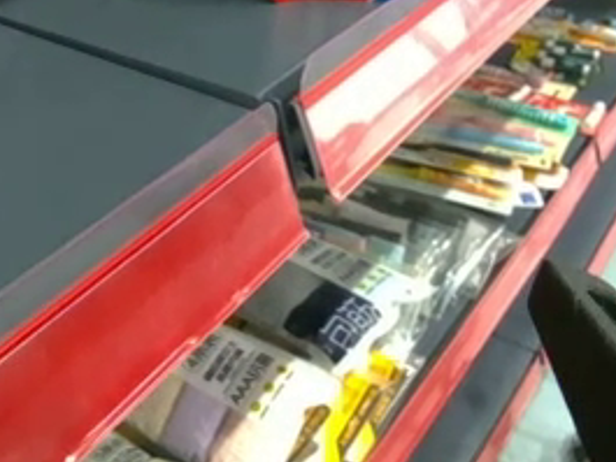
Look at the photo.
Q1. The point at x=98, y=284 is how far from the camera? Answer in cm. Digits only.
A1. 19.6

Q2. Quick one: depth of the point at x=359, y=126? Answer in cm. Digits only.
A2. 29.3

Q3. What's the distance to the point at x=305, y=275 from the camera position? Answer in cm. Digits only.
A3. 68.9

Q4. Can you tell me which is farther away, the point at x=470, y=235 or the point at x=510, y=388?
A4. point at x=510, y=388

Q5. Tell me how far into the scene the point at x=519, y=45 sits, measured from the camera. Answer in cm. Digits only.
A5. 132.6

